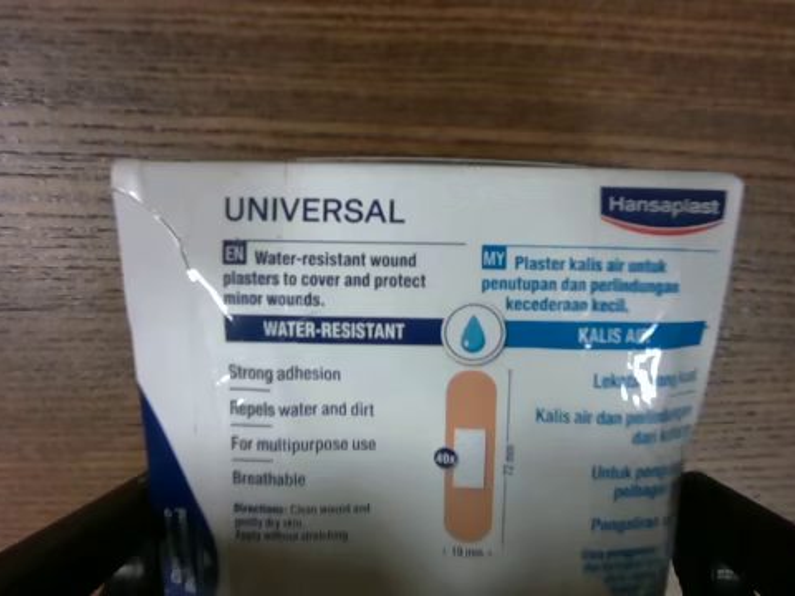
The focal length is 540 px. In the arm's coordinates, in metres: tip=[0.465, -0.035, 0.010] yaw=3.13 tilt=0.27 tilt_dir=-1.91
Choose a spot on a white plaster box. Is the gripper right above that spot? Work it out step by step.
White plaster box: pixel (428, 381)
Going straight down, the gripper lands at: (436, 493)
Error right in the picture ≈ -0.003 m
Error up in the picture ≈ 0.027 m
Picture right, in the arm's axes = (cos(yaw), sin(yaw)) = (cos(3.13), sin(3.13)) = (-1.000, 0.012)
Picture up, in the arm's axes = (-sin(yaw), cos(yaw)) = (-0.012, -1.000)
Move = error right × picture right + error up × picture up = -0.003 × (-1.000, 0.012) + 0.027 × (-0.012, -1.000) = (0.003, -0.027) m
New position = tip + move = (0.465, -0.035) + (0.003, -0.027) = (0.468, -0.062) m
Distance to move = √(0.003² + (-0.027)²) = 0.027 m
Lined up (within 0.02 m)? 0.027 ≥ 0.02, so no
